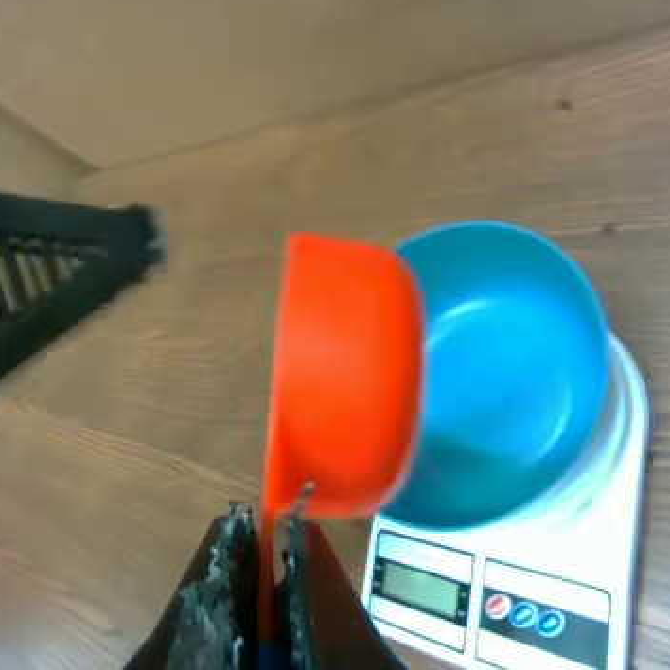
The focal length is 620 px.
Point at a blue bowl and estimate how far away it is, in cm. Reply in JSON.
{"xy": [513, 317], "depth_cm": 36.9}
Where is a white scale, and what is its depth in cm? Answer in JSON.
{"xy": [502, 595], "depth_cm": 33.9}
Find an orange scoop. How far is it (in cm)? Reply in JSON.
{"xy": [351, 318], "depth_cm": 10.8}
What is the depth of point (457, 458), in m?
0.366
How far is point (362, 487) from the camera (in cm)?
10.5
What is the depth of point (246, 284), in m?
0.614
